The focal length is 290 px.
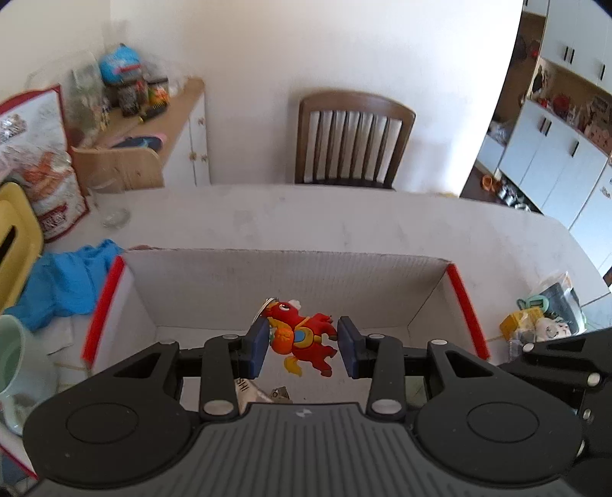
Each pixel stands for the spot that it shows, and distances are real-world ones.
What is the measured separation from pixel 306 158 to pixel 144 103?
2.042 ft

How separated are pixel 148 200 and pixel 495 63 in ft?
4.685

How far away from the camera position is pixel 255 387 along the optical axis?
19.3 cm

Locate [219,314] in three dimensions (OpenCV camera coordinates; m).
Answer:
(-0.078, 0.056, 0.258)

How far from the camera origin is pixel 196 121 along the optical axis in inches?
29.44

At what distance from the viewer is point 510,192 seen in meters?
2.092

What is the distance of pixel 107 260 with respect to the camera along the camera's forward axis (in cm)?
28.4

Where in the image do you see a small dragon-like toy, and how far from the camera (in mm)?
(302, 337), 144 mm

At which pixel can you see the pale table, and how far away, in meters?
[344,226], 0.414 meters

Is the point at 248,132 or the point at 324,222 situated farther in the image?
the point at 248,132

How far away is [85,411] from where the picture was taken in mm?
46

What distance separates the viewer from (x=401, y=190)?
133.4 centimetres

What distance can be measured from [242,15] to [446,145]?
1044 mm

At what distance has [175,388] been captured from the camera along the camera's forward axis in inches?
3.01

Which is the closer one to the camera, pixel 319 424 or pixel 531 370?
pixel 319 424

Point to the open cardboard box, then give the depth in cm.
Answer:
(287, 283), 23.4 cm

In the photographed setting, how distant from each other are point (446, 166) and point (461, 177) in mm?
150

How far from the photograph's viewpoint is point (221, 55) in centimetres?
77.6

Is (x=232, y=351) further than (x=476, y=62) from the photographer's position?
No

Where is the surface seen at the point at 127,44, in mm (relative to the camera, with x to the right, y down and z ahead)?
(-606, -724, 643)
